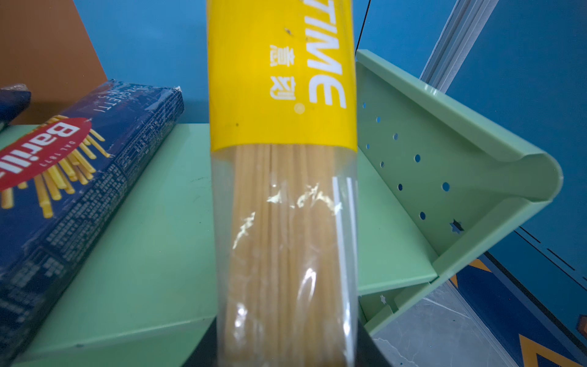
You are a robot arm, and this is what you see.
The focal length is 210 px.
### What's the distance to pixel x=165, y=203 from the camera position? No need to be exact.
About 16cm.

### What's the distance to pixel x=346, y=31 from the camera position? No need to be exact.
About 8cm.

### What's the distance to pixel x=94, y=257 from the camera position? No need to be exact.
About 13cm.

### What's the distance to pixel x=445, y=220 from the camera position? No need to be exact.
About 14cm.

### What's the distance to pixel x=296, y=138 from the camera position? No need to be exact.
About 7cm.

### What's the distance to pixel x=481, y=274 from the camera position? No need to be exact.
About 42cm.

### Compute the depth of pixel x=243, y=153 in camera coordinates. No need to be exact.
About 7cm.

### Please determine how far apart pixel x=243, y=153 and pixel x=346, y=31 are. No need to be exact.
About 6cm.

